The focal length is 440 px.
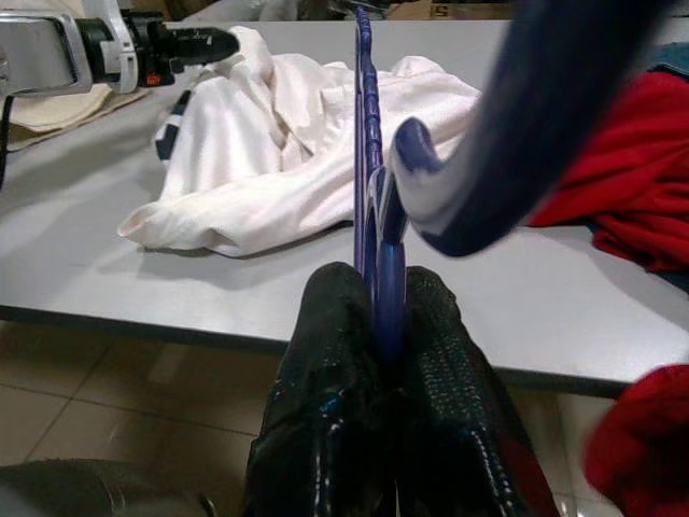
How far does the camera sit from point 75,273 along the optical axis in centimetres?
30.0

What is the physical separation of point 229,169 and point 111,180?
0.392 ft

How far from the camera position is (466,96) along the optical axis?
385 mm

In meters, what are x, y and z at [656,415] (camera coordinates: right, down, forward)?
(0.144, 0.071, 0.202)

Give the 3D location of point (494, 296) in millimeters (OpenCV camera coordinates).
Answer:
(90, 22, 262)

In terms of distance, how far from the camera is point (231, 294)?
276 mm

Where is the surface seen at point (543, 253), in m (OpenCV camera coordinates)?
(0.131, -0.004, 0.286)

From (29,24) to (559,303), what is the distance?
38.4 cm

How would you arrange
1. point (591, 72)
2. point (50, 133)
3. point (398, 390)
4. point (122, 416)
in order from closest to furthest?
point (591, 72)
point (398, 390)
point (50, 133)
point (122, 416)

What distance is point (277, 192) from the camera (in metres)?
0.302

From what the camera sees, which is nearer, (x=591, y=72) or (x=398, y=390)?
(x=591, y=72)

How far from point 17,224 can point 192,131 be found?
15.2cm

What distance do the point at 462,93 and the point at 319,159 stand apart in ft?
0.498

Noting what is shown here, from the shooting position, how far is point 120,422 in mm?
980

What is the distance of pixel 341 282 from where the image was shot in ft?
0.255

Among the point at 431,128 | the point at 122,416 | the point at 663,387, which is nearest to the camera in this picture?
the point at 663,387

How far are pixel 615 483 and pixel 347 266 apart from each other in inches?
8.86

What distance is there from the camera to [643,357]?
8.93 inches

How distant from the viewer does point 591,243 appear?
29.0 centimetres

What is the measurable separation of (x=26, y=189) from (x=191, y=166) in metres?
0.159

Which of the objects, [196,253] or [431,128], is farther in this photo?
[431,128]

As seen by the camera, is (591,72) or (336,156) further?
(336,156)

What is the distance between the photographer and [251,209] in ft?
0.945
